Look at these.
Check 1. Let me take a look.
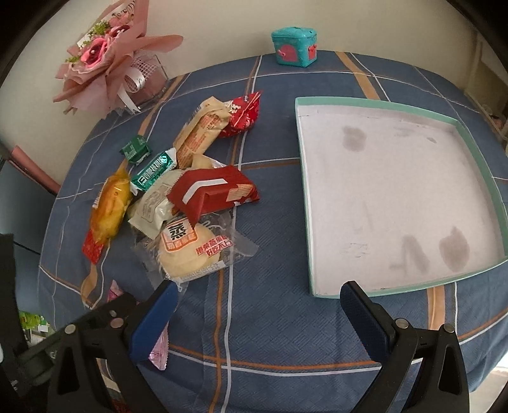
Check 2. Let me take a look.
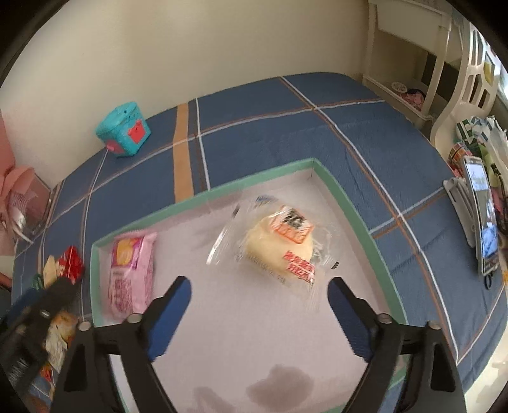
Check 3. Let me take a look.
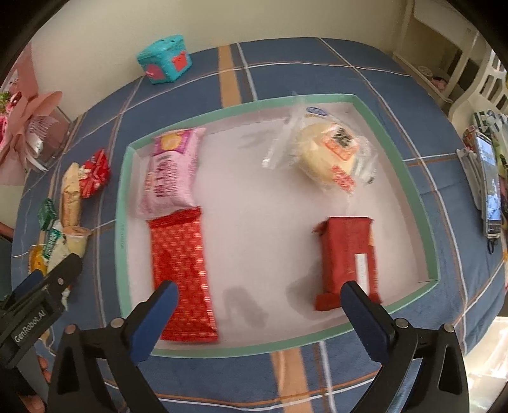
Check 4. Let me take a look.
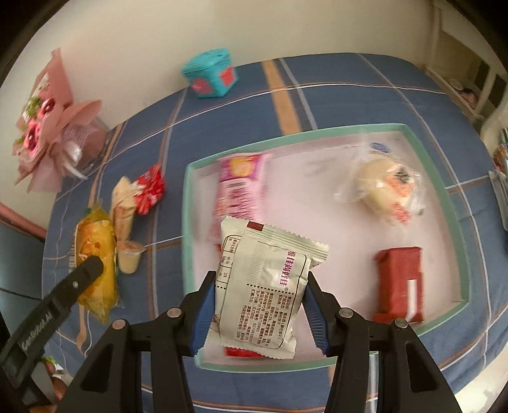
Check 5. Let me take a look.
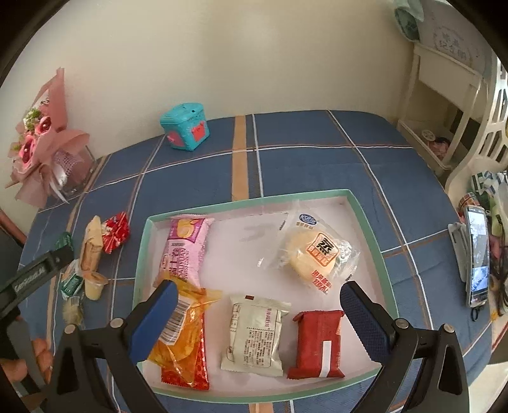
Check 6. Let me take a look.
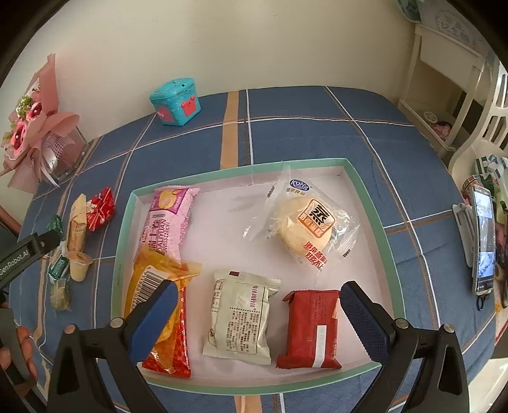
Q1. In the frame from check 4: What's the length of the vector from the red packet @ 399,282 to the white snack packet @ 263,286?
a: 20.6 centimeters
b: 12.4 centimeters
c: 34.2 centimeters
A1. b

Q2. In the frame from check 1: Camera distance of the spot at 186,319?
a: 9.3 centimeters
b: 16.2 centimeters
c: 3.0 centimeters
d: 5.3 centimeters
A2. b

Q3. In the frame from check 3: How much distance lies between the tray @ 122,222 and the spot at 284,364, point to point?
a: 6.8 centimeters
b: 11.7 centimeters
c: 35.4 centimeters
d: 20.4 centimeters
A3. d

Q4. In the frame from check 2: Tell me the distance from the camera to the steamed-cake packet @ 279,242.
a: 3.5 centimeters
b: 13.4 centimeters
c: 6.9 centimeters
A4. b

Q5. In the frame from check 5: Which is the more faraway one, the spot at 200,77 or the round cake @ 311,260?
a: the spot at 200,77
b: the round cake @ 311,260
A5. a

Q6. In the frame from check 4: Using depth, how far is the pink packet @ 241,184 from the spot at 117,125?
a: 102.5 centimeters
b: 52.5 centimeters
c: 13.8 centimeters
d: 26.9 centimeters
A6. b

